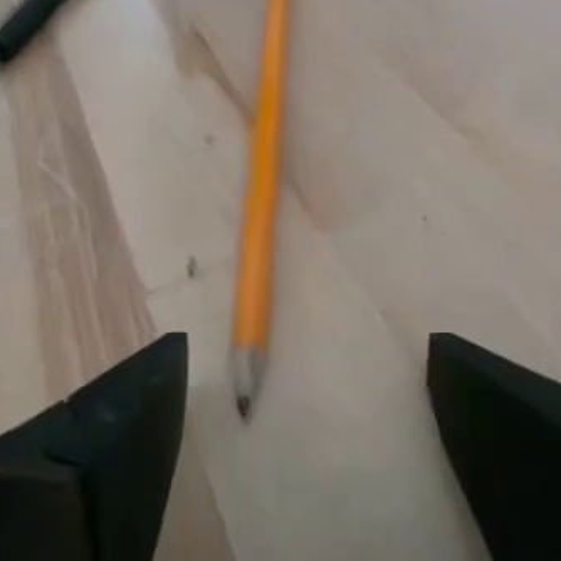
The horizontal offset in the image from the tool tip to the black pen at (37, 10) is 0.093 m left.
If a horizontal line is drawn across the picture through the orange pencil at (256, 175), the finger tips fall below it.
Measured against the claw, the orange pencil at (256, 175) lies left.
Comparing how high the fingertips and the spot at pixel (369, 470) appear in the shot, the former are higher.
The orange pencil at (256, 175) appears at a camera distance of 0.147 m.
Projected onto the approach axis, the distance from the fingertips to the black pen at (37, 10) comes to 0.128 m.
